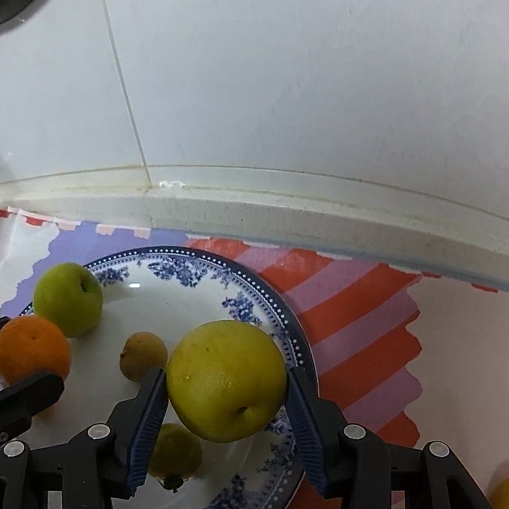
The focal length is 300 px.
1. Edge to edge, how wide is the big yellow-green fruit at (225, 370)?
4.4 cm.
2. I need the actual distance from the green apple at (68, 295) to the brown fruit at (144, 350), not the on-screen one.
6.0 cm.
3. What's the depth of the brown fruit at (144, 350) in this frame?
15.0 cm.
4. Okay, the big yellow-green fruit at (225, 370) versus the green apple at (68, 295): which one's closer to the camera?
The big yellow-green fruit.
